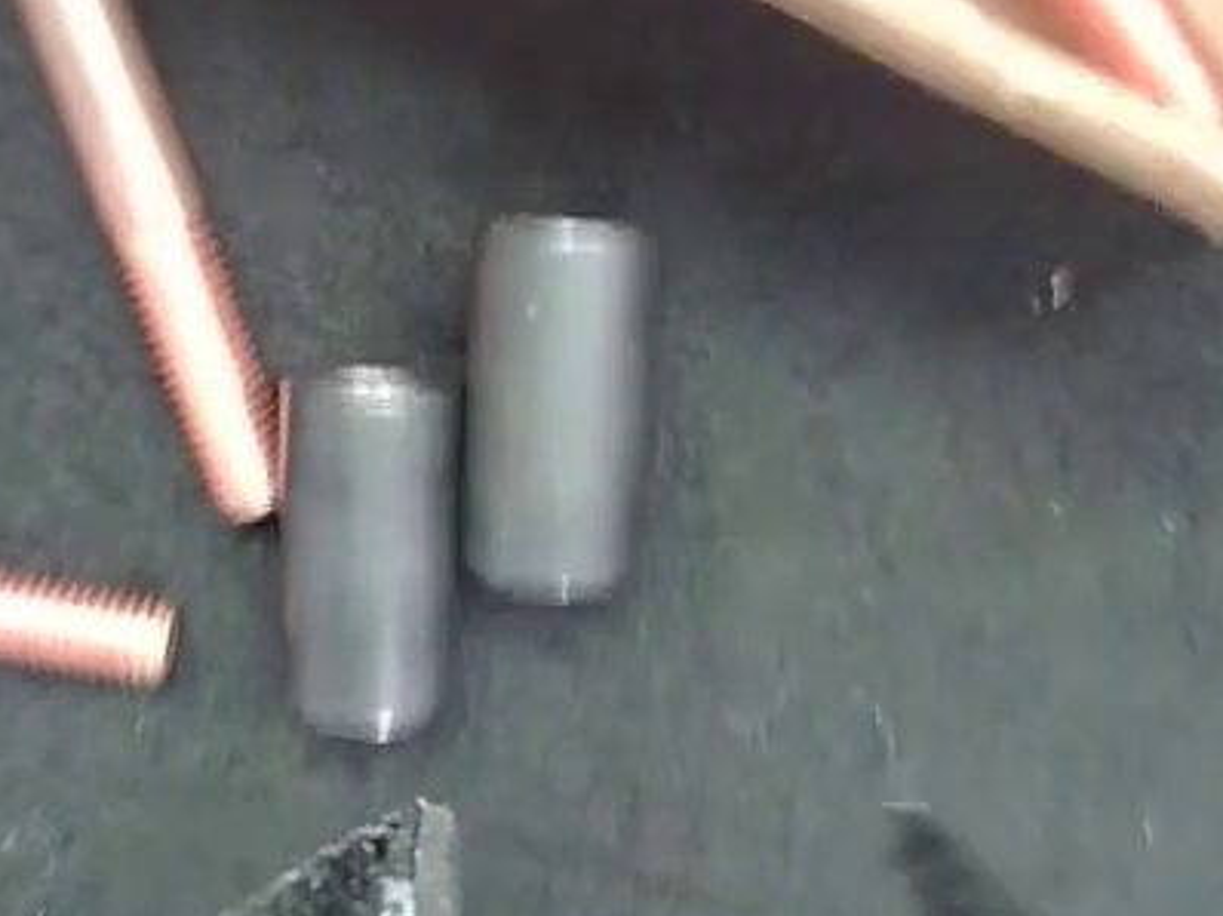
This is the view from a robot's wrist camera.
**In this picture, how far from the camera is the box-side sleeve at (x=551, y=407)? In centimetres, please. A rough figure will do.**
14

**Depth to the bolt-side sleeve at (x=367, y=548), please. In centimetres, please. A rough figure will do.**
14

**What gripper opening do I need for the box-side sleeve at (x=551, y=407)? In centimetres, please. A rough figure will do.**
2

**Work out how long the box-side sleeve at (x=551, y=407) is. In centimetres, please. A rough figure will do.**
4

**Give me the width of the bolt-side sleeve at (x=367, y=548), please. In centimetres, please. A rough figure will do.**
2

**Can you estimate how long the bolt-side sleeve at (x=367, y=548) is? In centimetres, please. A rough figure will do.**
4

